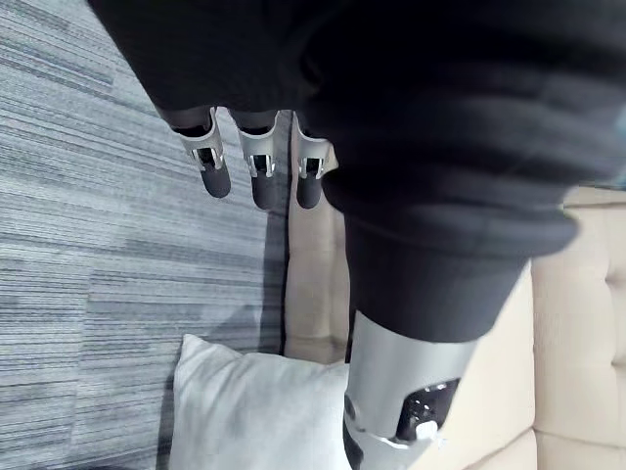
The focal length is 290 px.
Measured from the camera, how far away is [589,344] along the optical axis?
2.442ft

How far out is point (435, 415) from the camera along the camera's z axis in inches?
3.28

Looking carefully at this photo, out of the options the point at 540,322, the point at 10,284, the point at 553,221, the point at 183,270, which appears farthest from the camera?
the point at 540,322

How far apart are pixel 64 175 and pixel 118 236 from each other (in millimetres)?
126

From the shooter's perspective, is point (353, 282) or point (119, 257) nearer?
point (353, 282)

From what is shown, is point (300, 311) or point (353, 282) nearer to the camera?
point (353, 282)

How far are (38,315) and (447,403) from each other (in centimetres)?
61.2

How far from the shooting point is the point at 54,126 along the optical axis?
0.491 metres

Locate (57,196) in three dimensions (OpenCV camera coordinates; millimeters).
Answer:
(-434, -78, 487)

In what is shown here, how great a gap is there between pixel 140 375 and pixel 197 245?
25.6cm

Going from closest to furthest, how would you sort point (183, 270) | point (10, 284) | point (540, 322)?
point (10, 284) → point (183, 270) → point (540, 322)

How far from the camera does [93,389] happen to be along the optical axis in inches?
19.39

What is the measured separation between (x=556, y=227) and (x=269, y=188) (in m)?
0.152

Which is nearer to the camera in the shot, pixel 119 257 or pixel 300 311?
pixel 119 257

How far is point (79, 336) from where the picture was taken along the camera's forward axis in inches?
19.23

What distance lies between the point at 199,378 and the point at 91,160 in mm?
428

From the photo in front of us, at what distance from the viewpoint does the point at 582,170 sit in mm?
56

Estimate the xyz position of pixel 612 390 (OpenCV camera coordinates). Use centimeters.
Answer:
(69.6, 34.8, 69.9)

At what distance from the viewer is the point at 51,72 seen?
19.41 inches

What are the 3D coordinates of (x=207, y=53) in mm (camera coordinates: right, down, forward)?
(-26, -43, 67)

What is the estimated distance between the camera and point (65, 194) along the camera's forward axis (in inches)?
19.43

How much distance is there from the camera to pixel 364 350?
3.11 inches

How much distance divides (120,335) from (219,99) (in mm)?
578
